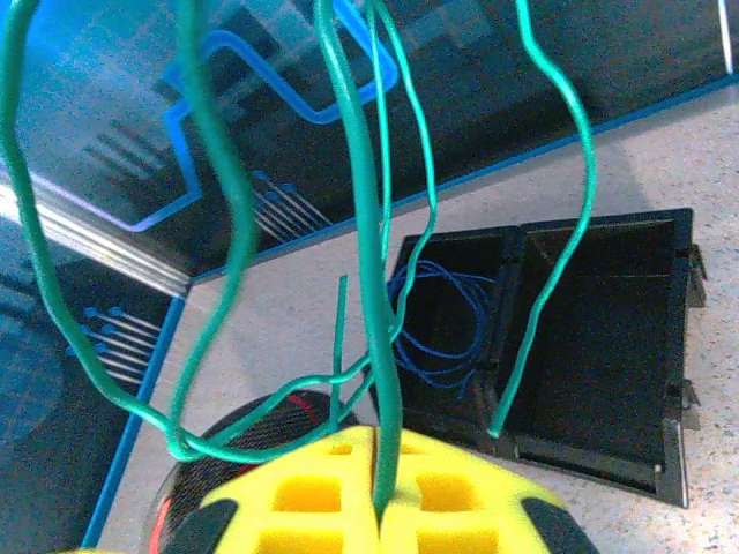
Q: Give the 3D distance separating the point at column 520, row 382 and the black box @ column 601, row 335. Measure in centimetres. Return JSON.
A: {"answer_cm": 8.1}
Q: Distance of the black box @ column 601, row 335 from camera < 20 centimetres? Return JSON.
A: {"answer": false}
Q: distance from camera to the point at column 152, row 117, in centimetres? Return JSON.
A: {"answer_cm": 56.7}
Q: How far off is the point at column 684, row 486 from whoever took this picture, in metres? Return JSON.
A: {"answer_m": 0.258}
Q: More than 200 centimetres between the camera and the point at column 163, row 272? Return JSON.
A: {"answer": false}
